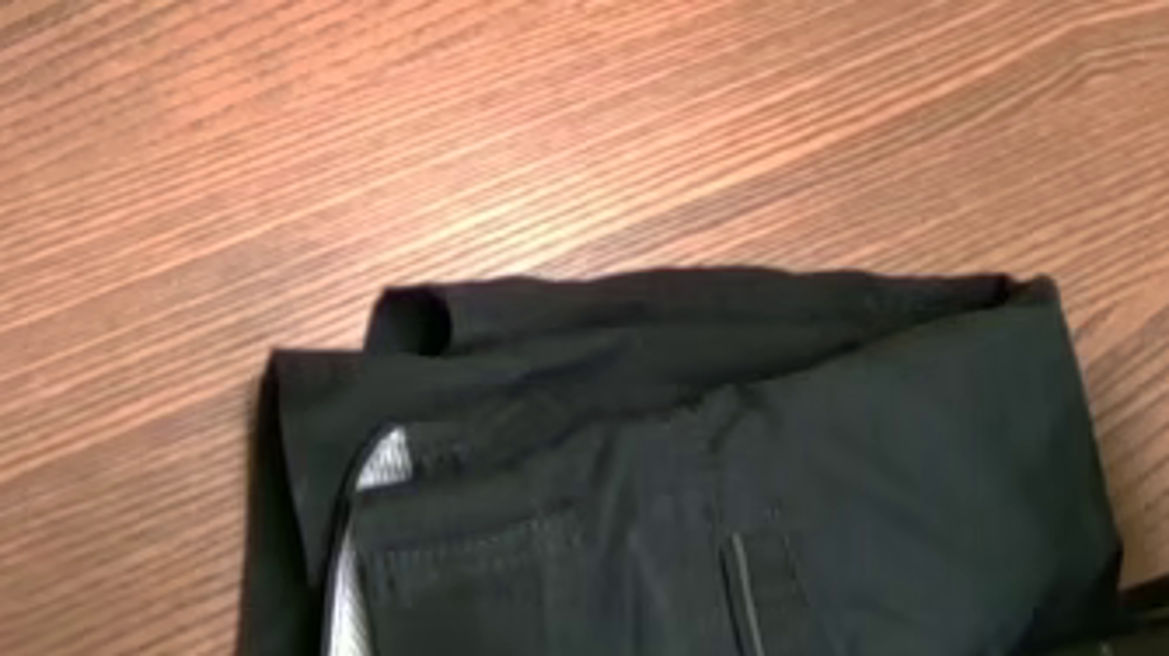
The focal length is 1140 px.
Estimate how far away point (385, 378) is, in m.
0.346
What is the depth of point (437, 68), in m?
0.383
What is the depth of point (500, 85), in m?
0.387
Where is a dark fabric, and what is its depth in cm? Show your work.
Position in the image: (720, 553)
Edge pixels: (244, 621), (1099, 615)
Size in the image = √((1099 - 244)² + (621 - 615)²) = 855 px
Real size ≈ 28.0 cm
Depth = focal length × real size / size in the image = 1140 × 28.0 / 855 = 37.3 cm
